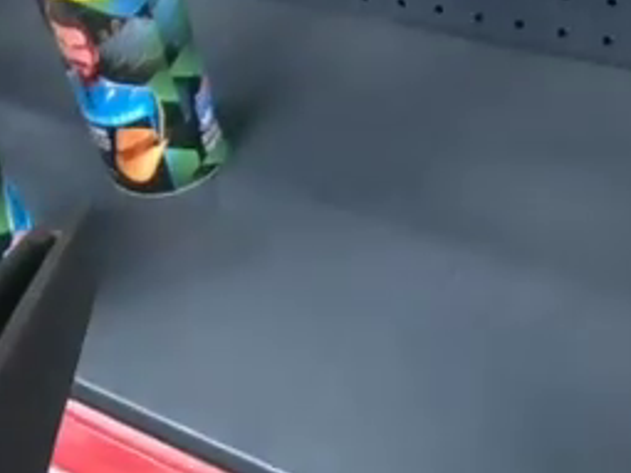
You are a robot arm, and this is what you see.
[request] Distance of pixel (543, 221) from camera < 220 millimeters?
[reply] No.
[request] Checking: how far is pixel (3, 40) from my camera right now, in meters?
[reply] ~0.544 meters.
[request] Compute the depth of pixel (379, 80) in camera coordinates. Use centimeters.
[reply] ~46.0 centimeters.
